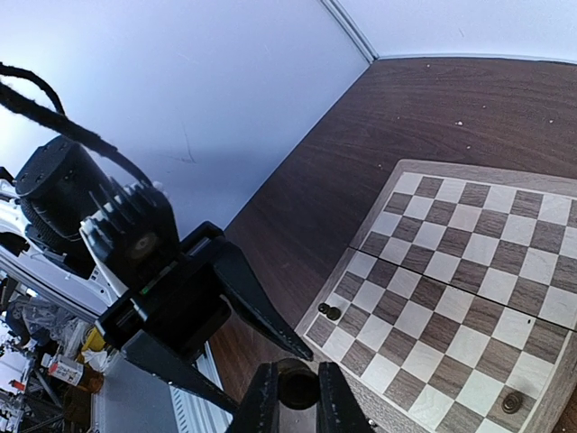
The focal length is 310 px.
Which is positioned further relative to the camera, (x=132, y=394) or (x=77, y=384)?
(x=77, y=384)

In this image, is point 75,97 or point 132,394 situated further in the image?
point 132,394

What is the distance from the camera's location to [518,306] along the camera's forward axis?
0.647 ft

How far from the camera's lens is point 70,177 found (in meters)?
0.154

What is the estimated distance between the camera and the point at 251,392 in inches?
2.84

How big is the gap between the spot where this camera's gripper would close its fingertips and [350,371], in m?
0.213

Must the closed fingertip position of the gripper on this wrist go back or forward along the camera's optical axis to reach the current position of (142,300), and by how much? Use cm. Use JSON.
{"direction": "forward", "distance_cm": 6.2}

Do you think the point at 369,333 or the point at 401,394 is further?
the point at 369,333

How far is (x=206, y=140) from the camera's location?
0.655 meters

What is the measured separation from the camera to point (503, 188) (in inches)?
10.44

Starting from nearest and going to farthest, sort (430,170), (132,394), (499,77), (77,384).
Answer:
(430,170), (499,77), (132,394), (77,384)

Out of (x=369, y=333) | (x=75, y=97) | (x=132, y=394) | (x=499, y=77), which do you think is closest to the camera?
(x=369, y=333)

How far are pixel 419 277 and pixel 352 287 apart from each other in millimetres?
81

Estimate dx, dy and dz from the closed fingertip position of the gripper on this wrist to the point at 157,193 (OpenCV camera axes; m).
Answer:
(-0.053, -0.062, 0.016)

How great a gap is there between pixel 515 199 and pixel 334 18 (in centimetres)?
66.1

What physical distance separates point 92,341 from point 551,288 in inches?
42.16

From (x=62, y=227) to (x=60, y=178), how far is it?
3.7 centimetres

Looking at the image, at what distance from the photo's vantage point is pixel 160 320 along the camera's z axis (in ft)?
0.511

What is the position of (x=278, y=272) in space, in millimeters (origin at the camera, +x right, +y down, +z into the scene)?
(-23, 93, 476)

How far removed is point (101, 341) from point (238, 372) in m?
0.674

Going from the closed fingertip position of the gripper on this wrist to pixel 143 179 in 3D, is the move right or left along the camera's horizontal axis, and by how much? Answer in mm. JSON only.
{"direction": "left", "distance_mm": 61}

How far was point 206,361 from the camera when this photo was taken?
18.20 inches

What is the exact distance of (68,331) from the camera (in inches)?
29.09

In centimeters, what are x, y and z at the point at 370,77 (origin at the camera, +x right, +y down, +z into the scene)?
(18.5, -32.4, 66.1)

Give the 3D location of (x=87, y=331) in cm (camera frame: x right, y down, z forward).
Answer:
(-63.0, 36.0, 74.2)

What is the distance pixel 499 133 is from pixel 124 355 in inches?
17.63

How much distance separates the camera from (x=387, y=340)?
0.267 metres
